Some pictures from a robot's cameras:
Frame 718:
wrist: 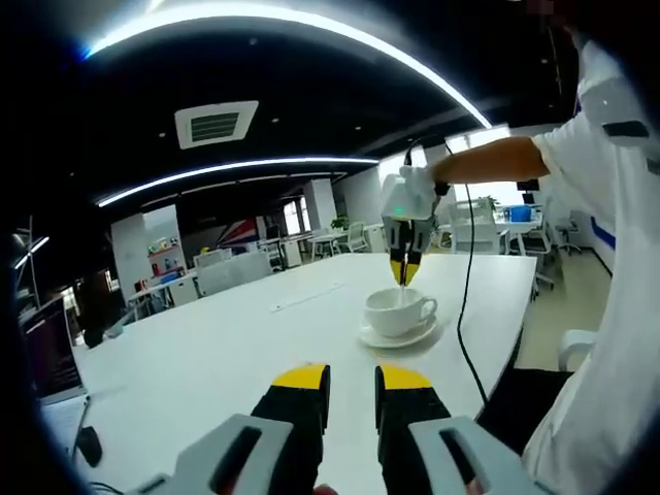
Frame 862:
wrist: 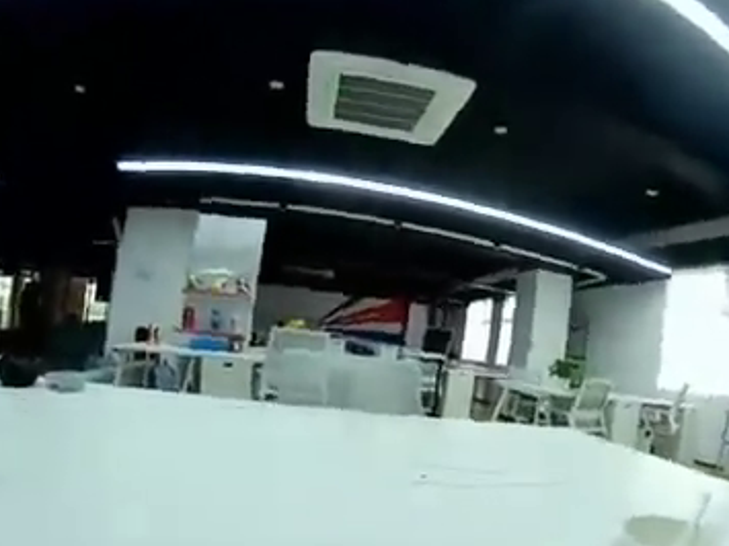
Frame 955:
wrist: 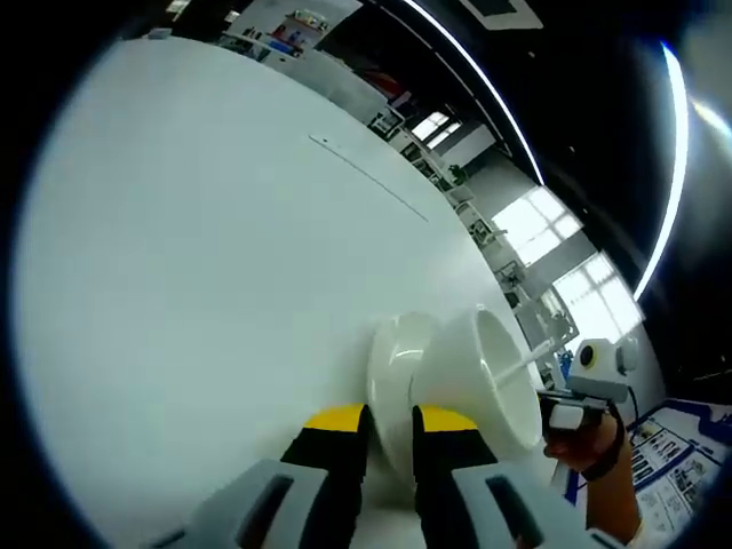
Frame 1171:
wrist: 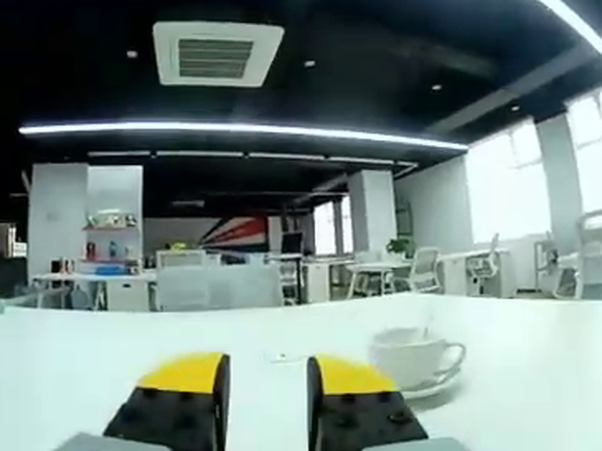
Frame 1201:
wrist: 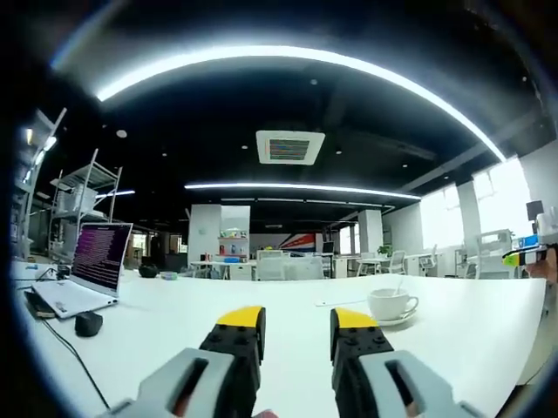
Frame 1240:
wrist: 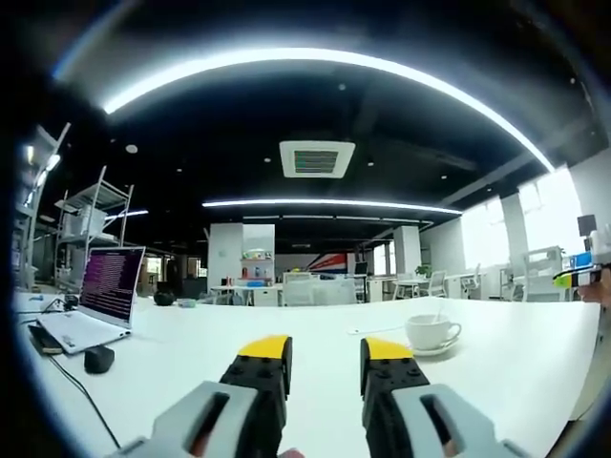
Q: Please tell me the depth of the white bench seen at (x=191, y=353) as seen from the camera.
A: The depth is 0.334 metres.
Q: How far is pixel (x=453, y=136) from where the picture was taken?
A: 2.034 metres.
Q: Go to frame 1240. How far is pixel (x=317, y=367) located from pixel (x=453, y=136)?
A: Around 3.075 metres, point to point.
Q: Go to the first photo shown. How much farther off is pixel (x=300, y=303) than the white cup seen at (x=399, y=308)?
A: Just about 0.318 metres.
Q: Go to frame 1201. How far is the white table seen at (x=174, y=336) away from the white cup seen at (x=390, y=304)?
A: About 0.449 metres apart.
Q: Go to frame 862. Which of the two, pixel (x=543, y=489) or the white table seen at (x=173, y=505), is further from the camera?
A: Pixel (x=543, y=489), it's more distant.
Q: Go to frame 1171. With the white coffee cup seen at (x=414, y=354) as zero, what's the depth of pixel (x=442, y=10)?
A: 1.858 metres behind.
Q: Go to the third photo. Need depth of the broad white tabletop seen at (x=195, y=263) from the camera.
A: Around 0.096 metres.
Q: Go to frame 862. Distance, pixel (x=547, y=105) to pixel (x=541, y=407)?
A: About 2.971 metres apart.
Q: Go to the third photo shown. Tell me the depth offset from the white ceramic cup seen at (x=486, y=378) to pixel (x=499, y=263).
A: It's 4.487 metres farther away.
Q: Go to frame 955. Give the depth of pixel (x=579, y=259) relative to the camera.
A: The depth is 3.394 metres.
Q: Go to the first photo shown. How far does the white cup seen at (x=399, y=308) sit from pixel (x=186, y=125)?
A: About 2.703 metres apart.
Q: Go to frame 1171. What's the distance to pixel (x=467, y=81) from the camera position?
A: Pixel (x=467, y=81) sits about 3.360 metres away.
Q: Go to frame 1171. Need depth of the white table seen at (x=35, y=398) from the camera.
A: Maybe 0.298 metres.
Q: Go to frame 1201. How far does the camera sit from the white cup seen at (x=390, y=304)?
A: Maybe 0.326 metres.
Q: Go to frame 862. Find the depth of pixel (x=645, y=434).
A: Looks like 3.749 metres.
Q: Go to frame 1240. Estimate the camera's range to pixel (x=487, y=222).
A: It's 3.836 metres away.
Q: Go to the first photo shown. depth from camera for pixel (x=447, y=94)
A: Roughly 2.111 metres from the viewpoint.
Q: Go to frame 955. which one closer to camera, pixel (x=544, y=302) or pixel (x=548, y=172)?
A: The nearer one is pixel (x=544, y=302).
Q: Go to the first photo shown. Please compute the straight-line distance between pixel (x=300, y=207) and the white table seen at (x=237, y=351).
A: I get 5.565 metres.
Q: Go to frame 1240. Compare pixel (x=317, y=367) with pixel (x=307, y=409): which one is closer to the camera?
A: Pixel (x=307, y=409) is closest.
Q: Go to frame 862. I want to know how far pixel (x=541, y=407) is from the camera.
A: Maybe 4.007 metres.
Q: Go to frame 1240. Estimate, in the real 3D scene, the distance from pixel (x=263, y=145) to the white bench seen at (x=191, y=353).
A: About 2.632 metres.
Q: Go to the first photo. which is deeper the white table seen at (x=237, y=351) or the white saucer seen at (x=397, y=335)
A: The farther one is the white table.
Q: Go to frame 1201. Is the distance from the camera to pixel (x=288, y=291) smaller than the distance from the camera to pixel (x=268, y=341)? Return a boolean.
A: False
